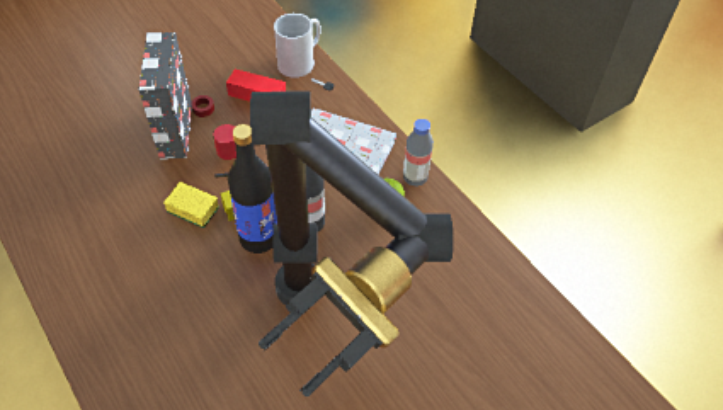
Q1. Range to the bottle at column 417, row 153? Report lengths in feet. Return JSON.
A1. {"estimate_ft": 4.6}

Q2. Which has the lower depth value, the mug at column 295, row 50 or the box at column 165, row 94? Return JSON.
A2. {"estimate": "box"}

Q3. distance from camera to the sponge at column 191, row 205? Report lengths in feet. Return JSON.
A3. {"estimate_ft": 4.6}

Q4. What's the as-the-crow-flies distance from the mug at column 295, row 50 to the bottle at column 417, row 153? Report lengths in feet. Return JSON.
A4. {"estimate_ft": 1.3}

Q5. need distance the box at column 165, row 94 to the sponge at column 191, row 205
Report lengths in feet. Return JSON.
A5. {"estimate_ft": 0.7}

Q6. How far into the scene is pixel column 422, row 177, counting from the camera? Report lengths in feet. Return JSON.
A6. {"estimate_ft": 4.8}

